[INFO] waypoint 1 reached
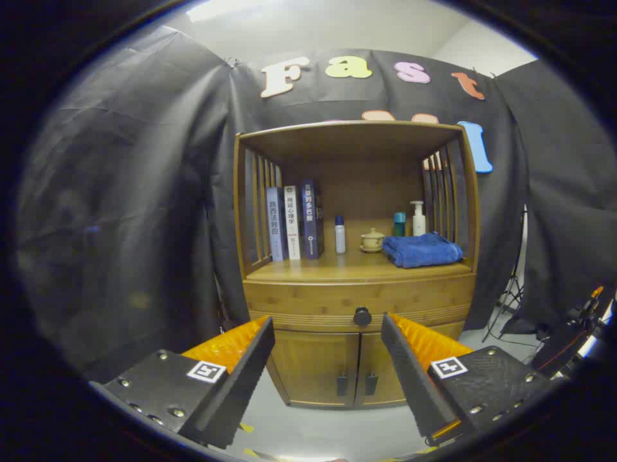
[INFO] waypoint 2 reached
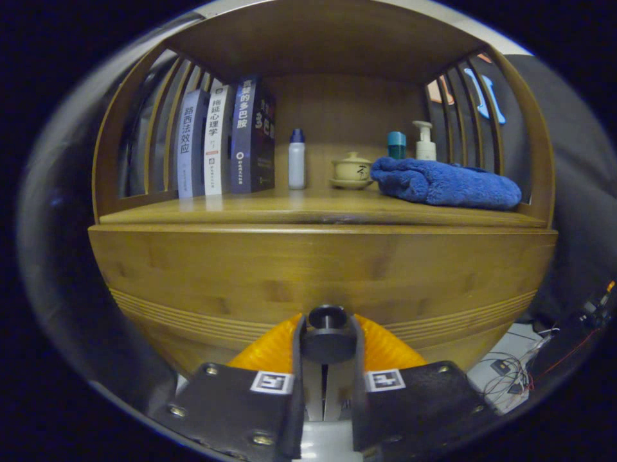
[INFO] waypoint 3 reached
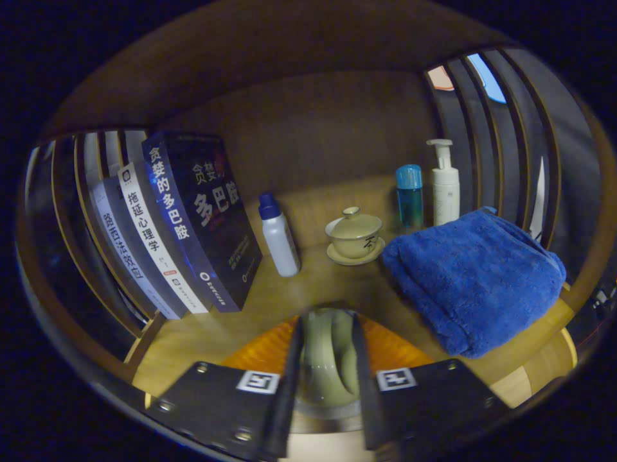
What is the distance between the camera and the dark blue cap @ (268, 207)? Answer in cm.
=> 25.8
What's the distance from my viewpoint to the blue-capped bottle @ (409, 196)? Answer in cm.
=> 25.9
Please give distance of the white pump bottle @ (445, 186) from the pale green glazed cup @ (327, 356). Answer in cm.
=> 29.5
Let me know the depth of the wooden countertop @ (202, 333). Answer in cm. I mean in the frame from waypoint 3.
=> 20.6
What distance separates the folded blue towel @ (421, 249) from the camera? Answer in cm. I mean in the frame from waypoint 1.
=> 43.8
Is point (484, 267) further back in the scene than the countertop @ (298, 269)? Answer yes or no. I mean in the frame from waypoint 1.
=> Yes
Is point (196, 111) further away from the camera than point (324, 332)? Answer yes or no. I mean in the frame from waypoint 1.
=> Yes
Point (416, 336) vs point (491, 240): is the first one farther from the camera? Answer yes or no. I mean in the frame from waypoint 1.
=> No
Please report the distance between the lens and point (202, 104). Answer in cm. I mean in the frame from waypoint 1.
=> 67.2
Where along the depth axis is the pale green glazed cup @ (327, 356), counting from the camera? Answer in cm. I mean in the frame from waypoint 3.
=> 9.6
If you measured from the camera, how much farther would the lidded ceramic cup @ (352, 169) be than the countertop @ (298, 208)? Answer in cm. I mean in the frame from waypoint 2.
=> 20.5
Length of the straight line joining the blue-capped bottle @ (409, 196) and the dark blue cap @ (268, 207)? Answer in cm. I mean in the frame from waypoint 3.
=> 18.7
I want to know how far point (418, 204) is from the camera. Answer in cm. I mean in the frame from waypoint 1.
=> 62.1
